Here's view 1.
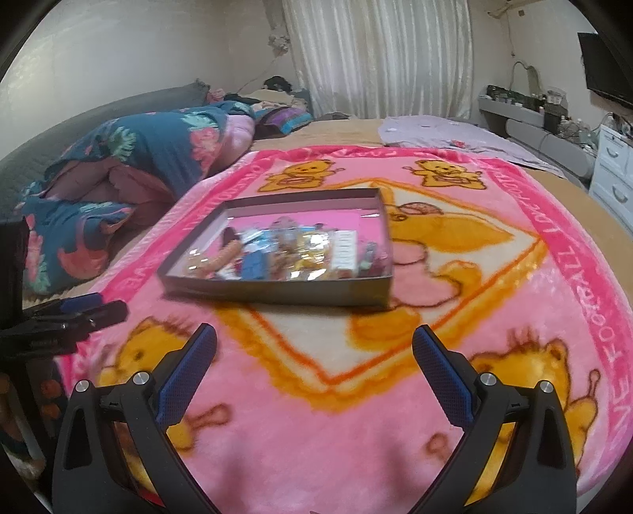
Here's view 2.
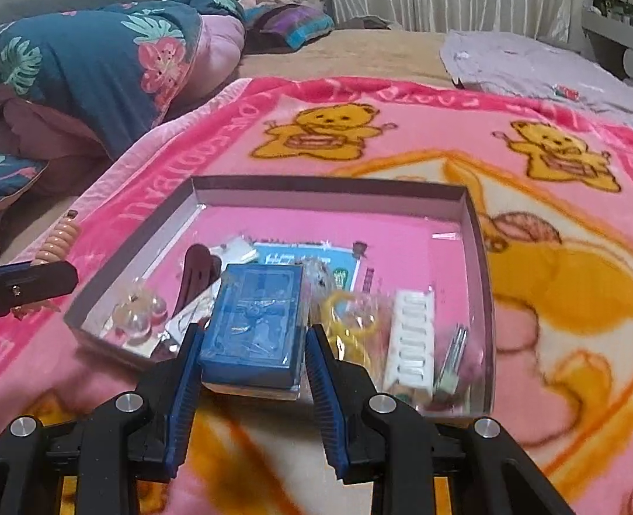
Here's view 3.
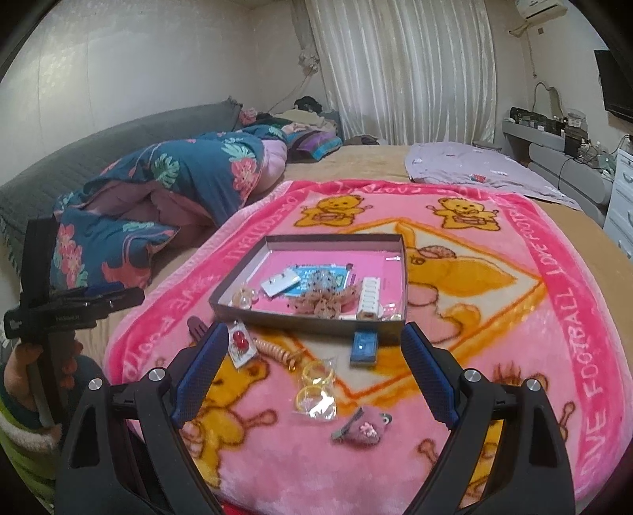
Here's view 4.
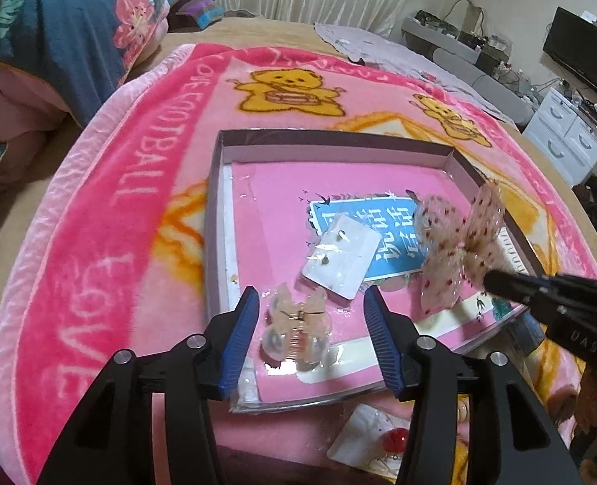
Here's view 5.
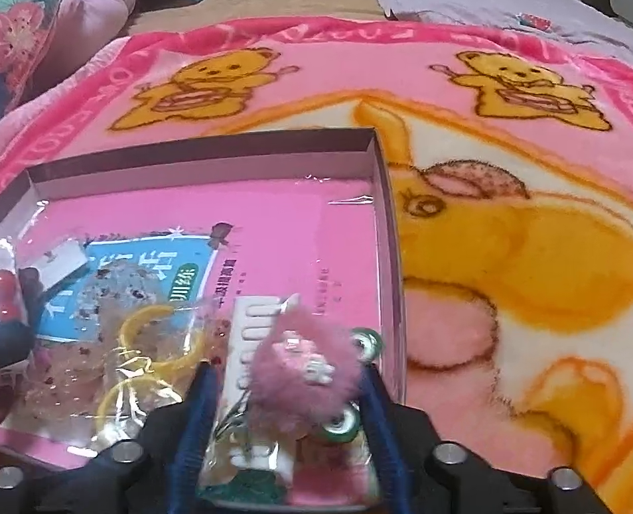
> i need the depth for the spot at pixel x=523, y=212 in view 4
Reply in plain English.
Estimated at 304 millimeters.
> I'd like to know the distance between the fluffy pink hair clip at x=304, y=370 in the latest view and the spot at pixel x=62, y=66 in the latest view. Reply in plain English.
Around 736 millimeters, point to point.
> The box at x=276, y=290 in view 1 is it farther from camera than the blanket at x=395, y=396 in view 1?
Yes.
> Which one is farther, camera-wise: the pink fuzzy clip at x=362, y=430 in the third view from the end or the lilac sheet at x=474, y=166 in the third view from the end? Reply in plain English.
I think the lilac sheet.
